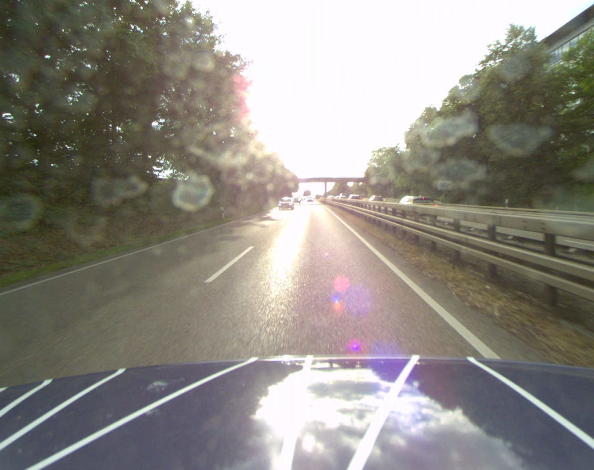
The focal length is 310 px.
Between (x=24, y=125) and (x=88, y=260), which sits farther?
(x=24, y=125)

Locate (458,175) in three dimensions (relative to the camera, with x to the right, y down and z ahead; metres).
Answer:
(18.32, -6.81, 34.05)

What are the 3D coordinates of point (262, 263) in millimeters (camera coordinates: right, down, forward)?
(-858, 683, 8105)

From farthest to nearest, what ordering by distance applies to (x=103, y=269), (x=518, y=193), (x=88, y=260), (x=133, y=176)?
(x=518, y=193) > (x=133, y=176) > (x=88, y=260) > (x=103, y=269)

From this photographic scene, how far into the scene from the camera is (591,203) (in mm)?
18155

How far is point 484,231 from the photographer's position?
5.03 m

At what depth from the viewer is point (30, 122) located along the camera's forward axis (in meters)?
11.8

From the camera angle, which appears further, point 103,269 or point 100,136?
point 100,136

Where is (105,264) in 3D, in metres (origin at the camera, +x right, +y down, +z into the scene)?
(-5.19, 0.76, 8.95)

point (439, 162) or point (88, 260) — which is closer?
point (88, 260)

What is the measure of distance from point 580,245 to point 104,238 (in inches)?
637

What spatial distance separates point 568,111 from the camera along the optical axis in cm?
2511

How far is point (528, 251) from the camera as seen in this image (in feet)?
28.5

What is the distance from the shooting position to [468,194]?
109ft

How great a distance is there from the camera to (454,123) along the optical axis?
1039 inches

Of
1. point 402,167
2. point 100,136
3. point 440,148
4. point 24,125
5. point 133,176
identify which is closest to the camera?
point 24,125

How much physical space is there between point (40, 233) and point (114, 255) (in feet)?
12.1

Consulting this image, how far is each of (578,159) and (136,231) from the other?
3634cm

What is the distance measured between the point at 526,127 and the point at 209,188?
28382 mm

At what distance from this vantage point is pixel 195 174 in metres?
30.2

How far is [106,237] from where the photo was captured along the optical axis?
48.5 ft

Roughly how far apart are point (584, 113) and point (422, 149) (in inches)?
570

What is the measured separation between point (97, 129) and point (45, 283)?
469 inches
